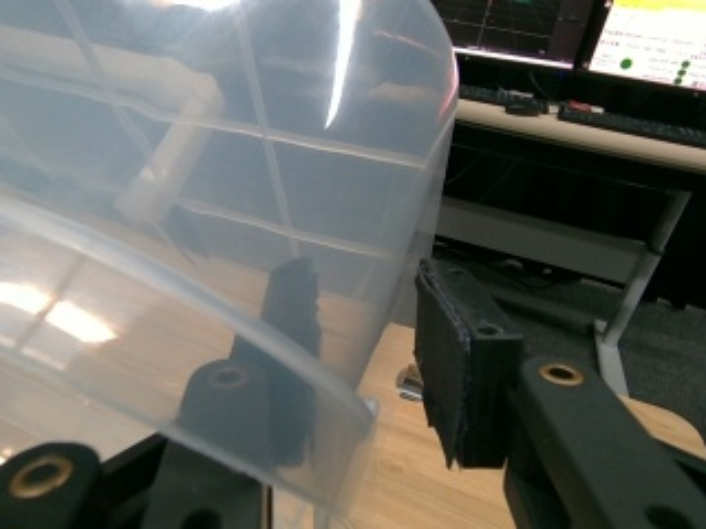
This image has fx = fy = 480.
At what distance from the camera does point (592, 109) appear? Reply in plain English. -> 4.7 ft, roughly.
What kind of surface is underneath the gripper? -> A light wood-look tabletop
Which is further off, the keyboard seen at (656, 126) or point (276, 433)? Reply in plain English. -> The keyboard seen at (656, 126) is farther.
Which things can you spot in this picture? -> Clear plastic container, black gripper, desk, monitors, keyboards
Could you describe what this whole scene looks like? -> A black two-fingered gripper reaches in from the bottom, with one finger seen through a large clear plastic container and the other outside it. Below is a light wood-look surface, and behind it is a desk with lit screens and dark keyboards. The floor beyond is dark grey.
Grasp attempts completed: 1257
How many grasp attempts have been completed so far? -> 1257 grasp attempts
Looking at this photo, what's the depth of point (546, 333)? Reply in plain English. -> Roughly 5.7 ft from the viewpoint.
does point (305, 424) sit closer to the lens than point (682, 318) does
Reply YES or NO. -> YES.
